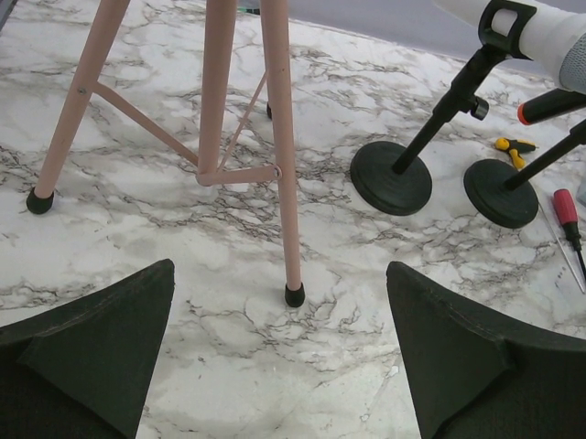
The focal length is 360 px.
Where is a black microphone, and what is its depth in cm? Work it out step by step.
Pixel: (556, 102)
Opposite edges: (547, 92), (555, 116)
Apparent size = sqrt((555 - 547)^2 + (116 - 92)^2) = 25 px
True size ≈ 3.0 cm
Distance = focal length * true size / apparent size = 360 * 3.0 / 25 = 43.2 cm
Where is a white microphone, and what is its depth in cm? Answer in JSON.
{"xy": [552, 40], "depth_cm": 24.6}
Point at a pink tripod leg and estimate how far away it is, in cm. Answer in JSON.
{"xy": [108, 18], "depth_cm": 20.7}
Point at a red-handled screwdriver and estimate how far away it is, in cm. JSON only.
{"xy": [564, 206], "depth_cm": 51.9}
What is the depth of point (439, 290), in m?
0.108
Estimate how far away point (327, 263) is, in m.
0.391
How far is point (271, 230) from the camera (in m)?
0.394
